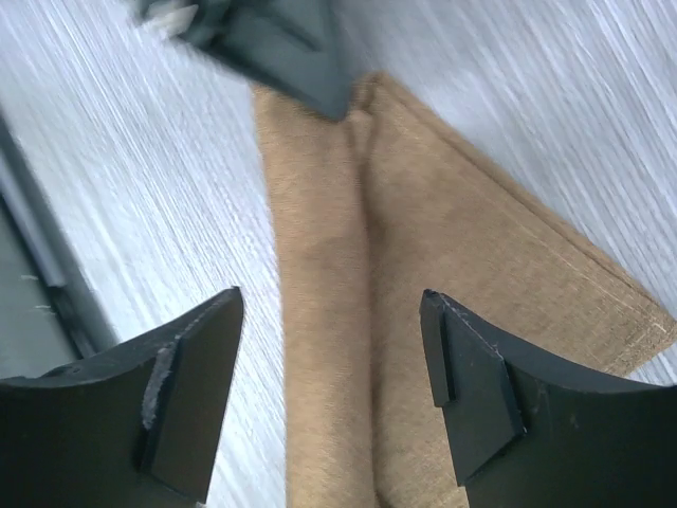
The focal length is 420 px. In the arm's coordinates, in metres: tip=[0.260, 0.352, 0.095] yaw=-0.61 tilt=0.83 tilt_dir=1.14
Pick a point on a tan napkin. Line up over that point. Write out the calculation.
Tan napkin: at (391, 211)
Spot straight below the gripper: (356, 283)
Offset right in the picture ~ 0.016 m
Offset up in the picture ~ 0.037 m
Picture right, in the arm's axes = (cos(yaw), sin(yaw)) = (cos(-0.61), sin(-0.61)) = (0.820, -0.573)
Picture up, in the arm's axes = (-sin(yaw), cos(yaw)) = (0.573, 0.820)
Move = offset right * picture right + offset up * picture up = 0.016 * (0.820, -0.573) + 0.037 * (0.573, 0.820) = (0.034, 0.021) m
Goal = tip + move = (0.260, 0.352) + (0.034, 0.021) = (0.294, 0.373) m
Distance to move = sqrt(0.034**2 + 0.021**2) = 0.040 m
Lined up already (within 0.02 m)? 0.040 >= 0.02, so no
